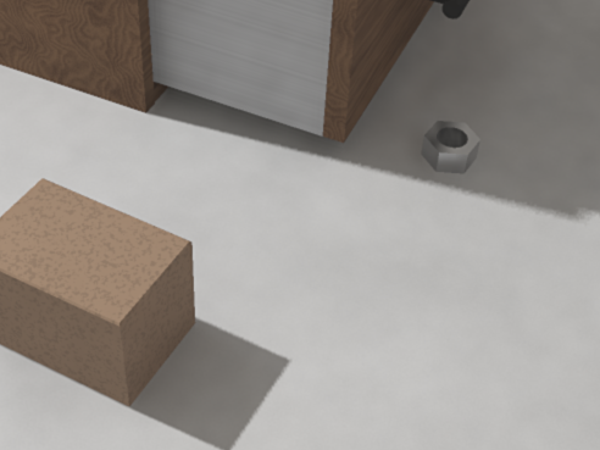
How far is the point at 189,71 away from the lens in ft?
1.812

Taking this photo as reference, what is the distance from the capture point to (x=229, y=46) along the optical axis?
1.736 feet

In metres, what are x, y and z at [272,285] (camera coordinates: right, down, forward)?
(-0.012, 0.028, 0.483)

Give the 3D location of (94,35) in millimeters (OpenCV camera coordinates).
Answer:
(-106, -98, 541)

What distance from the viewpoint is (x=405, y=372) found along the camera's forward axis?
0.452 metres

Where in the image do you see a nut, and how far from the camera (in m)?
(455, 154), 0.532 m

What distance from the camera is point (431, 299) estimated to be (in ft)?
1.578

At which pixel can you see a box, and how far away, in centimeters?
(83, 289), 40.7 centimeters

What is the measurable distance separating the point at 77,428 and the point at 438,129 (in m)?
0.239

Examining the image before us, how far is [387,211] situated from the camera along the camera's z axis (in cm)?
52.0

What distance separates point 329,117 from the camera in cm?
53.0

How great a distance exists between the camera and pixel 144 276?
413mm

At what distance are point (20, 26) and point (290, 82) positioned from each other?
0.496 feet

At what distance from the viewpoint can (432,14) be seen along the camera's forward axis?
643 millimetres
